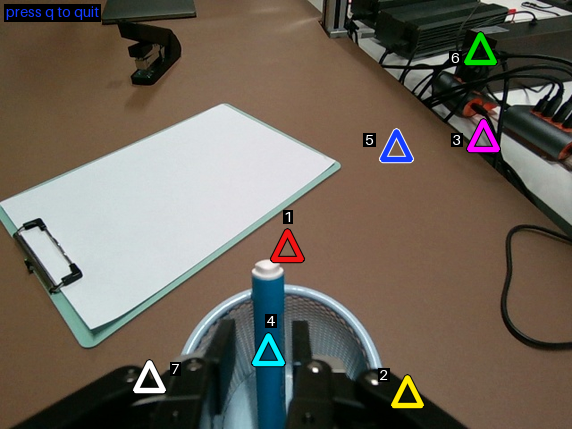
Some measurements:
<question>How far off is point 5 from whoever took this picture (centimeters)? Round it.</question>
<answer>44 cm.</answer>
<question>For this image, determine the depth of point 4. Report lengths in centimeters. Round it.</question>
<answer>Its depth is about 13 cm.</answer>
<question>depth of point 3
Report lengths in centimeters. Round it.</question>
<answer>About 47 cm.</answer>
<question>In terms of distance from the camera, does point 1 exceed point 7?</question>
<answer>yes</answer>
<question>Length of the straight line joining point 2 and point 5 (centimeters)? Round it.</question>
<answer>Estimated: 38 cm.</answer>
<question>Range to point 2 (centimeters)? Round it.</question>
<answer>Looks like 10 cm.</answer>
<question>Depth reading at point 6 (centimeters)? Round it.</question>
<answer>It's roughly 49 cm from the lens.</answer>
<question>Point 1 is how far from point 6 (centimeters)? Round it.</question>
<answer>41 cm</answer>
